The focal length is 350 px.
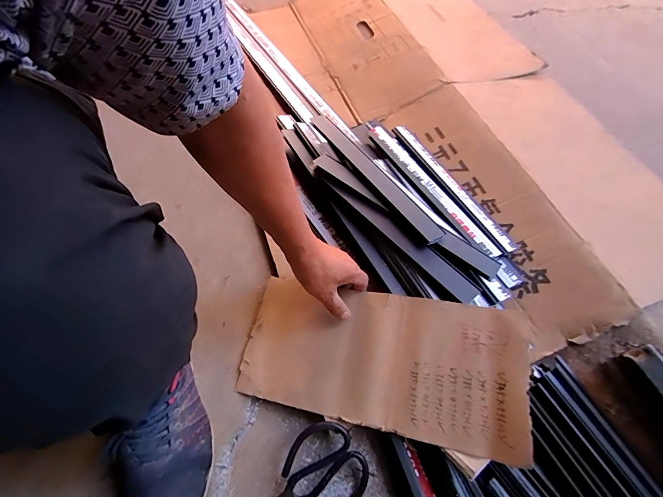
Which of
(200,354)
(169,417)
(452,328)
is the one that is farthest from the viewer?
(200,354)

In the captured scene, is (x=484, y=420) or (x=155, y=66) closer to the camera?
(x=155, y=66)

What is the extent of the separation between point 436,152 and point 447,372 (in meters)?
0.454

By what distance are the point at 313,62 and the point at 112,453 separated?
902 mm

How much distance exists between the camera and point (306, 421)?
1.657ft

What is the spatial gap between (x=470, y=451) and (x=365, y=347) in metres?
0.181

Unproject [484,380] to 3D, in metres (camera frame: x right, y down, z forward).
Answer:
(0.202, 0.174, 0.458)

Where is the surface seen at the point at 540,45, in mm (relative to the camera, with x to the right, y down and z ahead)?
(571, -556, 951)

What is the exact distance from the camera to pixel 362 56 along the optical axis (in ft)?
2.885

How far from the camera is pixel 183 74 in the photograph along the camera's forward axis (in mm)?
231

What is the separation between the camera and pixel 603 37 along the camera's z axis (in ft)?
3.337

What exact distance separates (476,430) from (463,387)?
0.052m

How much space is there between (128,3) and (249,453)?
20.27 inches

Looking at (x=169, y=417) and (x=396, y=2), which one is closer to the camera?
(x=169, y=417)

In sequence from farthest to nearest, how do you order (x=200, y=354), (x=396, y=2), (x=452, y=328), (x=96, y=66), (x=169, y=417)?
(x=396, y=2) > (x=200, y=354) > (x=452, y=328) > (x=169, y=417) > (x=96, y=66)

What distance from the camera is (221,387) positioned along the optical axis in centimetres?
52.3

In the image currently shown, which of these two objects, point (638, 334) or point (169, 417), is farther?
point (638, 334)

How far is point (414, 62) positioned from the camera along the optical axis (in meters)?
0.834

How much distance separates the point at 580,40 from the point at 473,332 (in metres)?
1.012

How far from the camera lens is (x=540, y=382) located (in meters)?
0.490

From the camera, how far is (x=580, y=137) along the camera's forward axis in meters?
0.693

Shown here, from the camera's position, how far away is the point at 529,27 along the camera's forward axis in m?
1.010

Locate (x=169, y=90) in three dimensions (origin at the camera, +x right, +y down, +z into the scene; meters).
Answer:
(-0.111, -0.109, 0.239)
